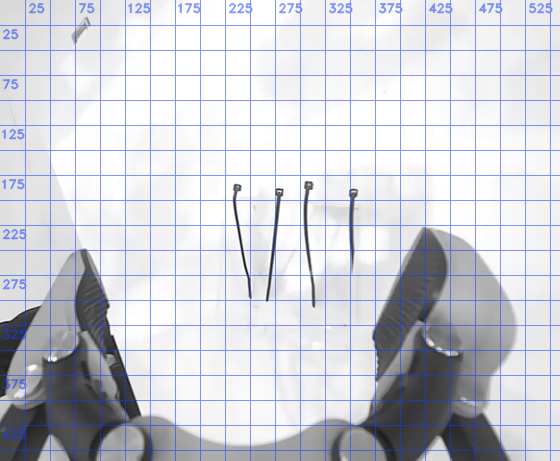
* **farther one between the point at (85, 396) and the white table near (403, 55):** The white table near (403, 55)
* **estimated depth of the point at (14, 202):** 151.0 cm
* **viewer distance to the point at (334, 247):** 23.2 cm
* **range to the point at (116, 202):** 31.1 cm
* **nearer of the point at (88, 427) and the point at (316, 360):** The point at (88, 427)
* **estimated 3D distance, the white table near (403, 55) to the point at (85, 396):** 23.8 cm
